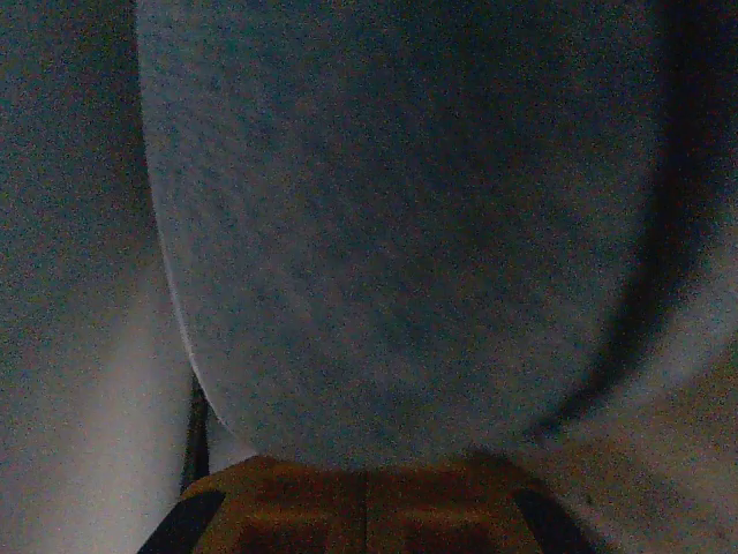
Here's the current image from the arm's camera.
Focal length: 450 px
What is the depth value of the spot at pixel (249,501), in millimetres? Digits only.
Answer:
61
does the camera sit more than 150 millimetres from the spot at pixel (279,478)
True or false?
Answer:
false
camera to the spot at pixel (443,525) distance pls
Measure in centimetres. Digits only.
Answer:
5.9
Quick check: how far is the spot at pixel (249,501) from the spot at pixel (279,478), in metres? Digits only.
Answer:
0.008
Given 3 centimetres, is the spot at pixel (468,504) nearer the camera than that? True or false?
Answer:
false
